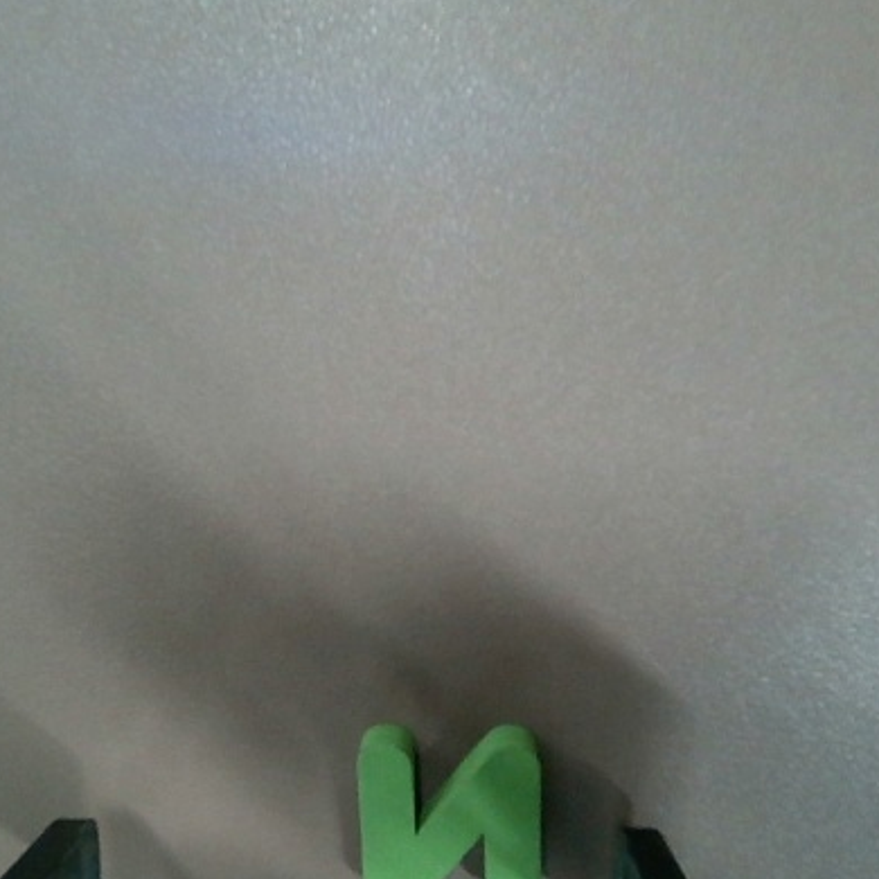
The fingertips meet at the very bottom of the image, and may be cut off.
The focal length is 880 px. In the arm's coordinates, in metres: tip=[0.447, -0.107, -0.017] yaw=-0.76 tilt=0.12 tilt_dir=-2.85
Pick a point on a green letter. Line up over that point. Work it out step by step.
Green letter: pixel (413, 848)
Where the gripper would land: (357, 867)
Offset right in the image ≈ 0.012 m
Offset up in the image ≈ 0.014 m
Image right, in the arm's axes = (cos(yaw), sin(yaw)) = (cos(-0.76), sin(-0.76)) = (0.725, -0.689)
Image up, in the arm's axes = (-sin(yaw), cos(yaw)) = (0.689, 0.725)
Move = offset right * image right + offset up * image up = 0.012 * (0.725, -0.689) + 0.014 * (0.689, 0.725) = (0.018, 0.002) m
Goal = tip + move = (0.447, -0.107) + (0.018, 0.002) = (0.465, -0.105) m
Distance to move = sqrt(0.018^2 + 0.002^2) = 0.018 m
Lined up before the move (within 0.02 m)? 0.018 < 0.02, so yes
